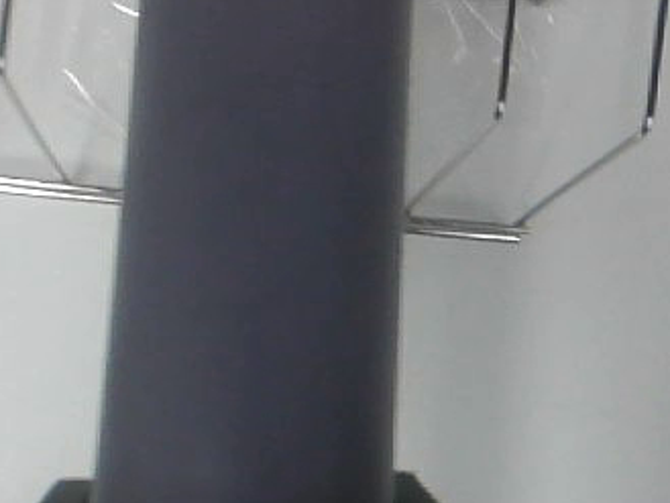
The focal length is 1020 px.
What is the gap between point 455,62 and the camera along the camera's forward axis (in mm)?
349

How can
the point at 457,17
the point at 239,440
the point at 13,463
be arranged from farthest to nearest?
the point at 457,17 > the point at 13,463 > the point at 239,440

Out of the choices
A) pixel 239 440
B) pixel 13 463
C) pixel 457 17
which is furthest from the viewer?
pixel 457 17

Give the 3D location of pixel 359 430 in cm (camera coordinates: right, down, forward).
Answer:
(0.2, 1.7, 9.5)

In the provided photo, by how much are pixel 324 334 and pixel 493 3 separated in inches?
11.00

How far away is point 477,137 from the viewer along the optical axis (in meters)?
0.348

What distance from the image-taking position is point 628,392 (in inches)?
13.62

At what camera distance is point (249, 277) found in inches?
3.63

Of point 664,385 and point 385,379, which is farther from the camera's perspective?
point 664,385

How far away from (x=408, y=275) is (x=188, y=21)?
25.0 centimetres

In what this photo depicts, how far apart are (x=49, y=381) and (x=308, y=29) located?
25.4cm

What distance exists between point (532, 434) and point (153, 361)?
10.46 inches

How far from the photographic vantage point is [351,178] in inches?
3.81

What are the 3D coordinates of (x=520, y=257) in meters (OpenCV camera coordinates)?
(0.061, 0.002, 0.346)

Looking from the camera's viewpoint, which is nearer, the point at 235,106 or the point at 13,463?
the point at 235,106

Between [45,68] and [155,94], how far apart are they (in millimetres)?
253

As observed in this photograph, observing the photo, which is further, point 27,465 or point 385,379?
point 27,465

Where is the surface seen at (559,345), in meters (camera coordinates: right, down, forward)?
(0.073, 0.031, 0.345)

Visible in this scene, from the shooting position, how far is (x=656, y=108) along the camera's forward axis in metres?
0.356

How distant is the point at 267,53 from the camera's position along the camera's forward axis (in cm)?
9.5

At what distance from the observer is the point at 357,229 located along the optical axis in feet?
0.317

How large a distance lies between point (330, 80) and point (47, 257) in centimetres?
25.1

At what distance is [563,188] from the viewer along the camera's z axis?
34.9 cm
